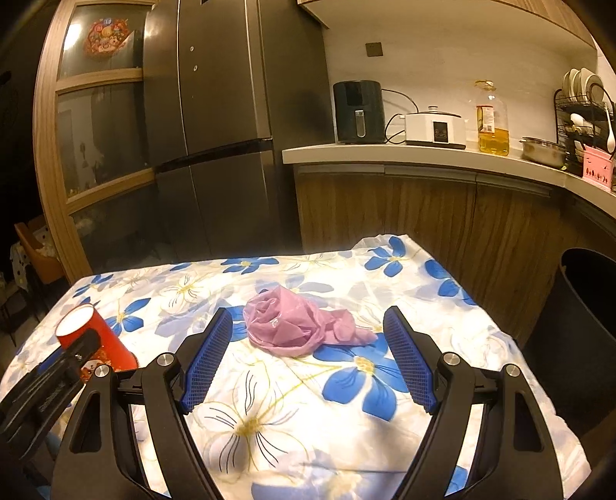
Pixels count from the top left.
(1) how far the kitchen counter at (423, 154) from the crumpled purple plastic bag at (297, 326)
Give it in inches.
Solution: 24.7
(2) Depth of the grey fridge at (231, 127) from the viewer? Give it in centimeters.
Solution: 67.7
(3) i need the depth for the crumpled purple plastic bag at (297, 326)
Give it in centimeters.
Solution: 19.3
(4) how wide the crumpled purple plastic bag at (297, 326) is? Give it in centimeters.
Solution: 5.1
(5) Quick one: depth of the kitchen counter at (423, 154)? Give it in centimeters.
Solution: 58.6
